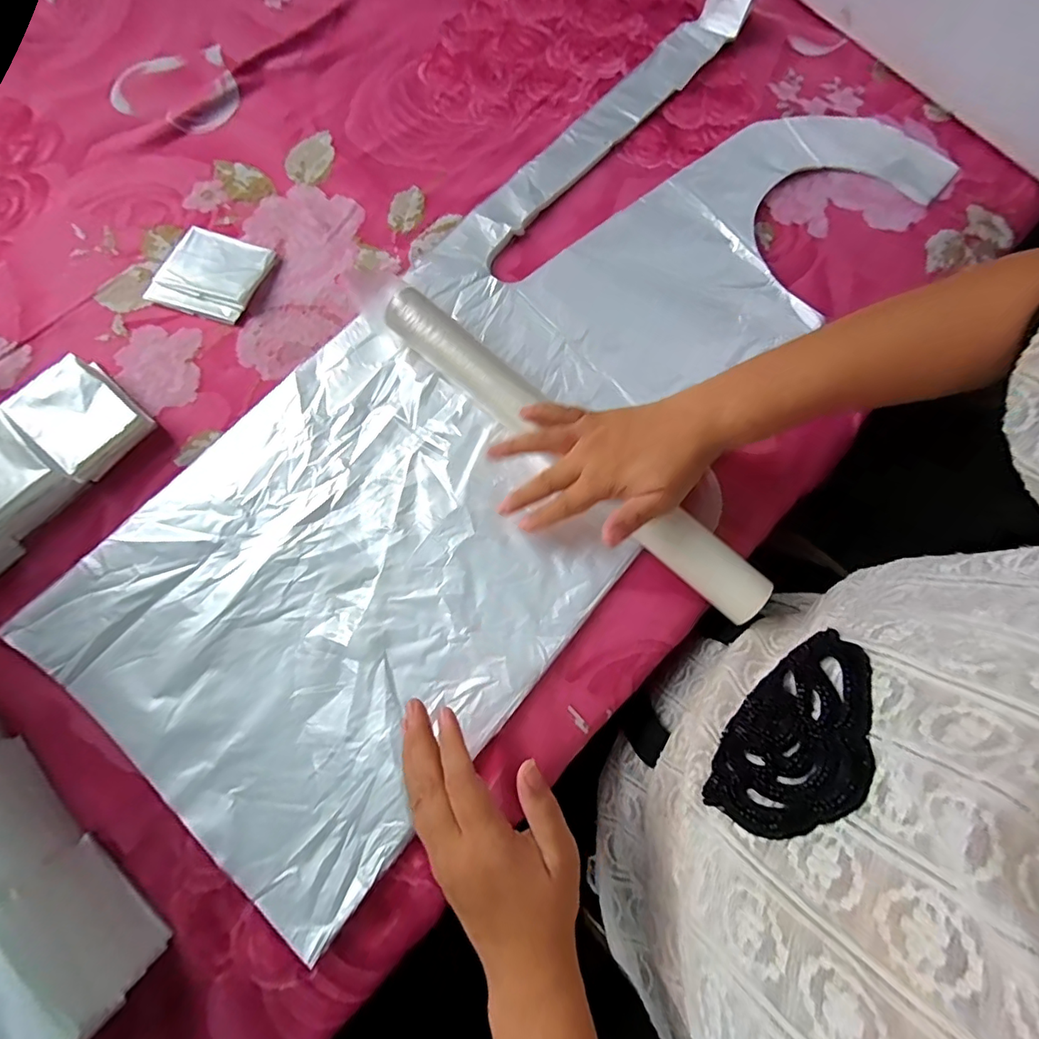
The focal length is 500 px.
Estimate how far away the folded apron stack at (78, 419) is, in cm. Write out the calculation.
Edge pixels: (36, 377), (120, 459)
Actual size ≈ 9.4 cm
Apparent size = √((120 - 36)² + (459 - 377)²) = 117 px
Depth = focal length · actual size / apparent size = 500 · 9.4 / 117 = 40.2 cm
